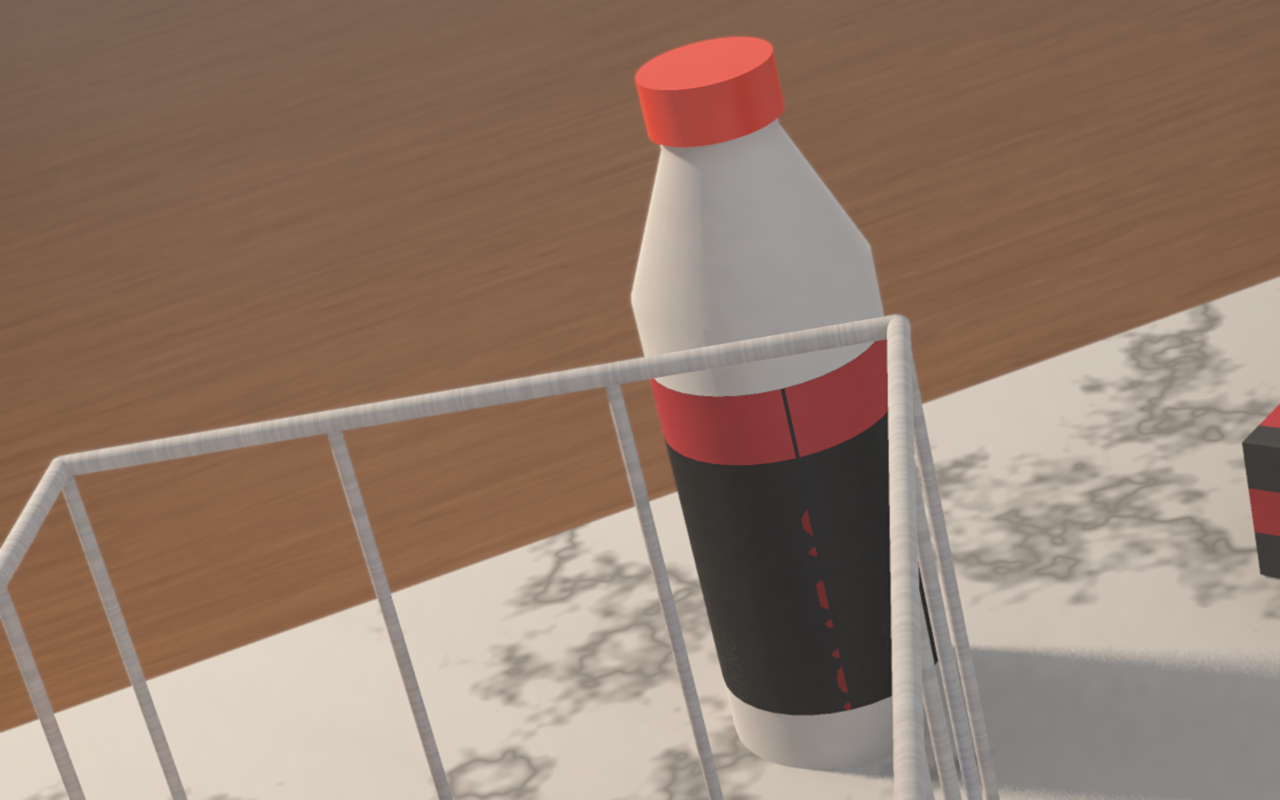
Q: does the spot at pixel (1213, 20) sit closer to the lens than the bottle seen at (774, 423) does
Reply YES or NO.
A: NO
Q: For this image, determine the depth of the spot at pixel (705, 505). (Unit: inches)
A: 23.3 in
Q: Let me know the depth of the spot at pixel (104, 581). (Unit: inches)
A: 22.3 in
Q: Say how far the spot at pixel (720, 565) is from the bottle seen at (774, 423). (Unit: inches)
A: 1.7 in
Q: Guess how far the spot at pixel (720, 565) is from the lens. (Unit: inches)
A: 23.6 in
Q: how far away is the spot at pixel (390, 238) from the camera in this shot
(Unit: inches)
A: 112.9 in
Q: What's the distance from my viewpoint to the spot at pixel (860, 417)? (Unit: inches)
A: 22.8 in
